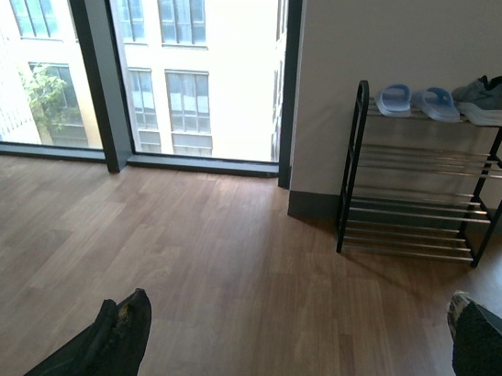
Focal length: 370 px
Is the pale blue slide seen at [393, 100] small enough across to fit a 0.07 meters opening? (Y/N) N
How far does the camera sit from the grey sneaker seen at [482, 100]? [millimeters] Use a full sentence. Along the camera's viewing axis, the grey sneaker seen at [482, 100] is 998 millimeters out.
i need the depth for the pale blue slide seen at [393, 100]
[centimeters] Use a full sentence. The camera is separated from the pale blue slide seen at [393, 100] by 106.0 centimeters.
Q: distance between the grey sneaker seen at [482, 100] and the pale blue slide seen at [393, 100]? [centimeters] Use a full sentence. The distance from the grey sneaker seen at [482, 100] to the pale blue slide seen at [393, 100] is 23.4 centimeters.
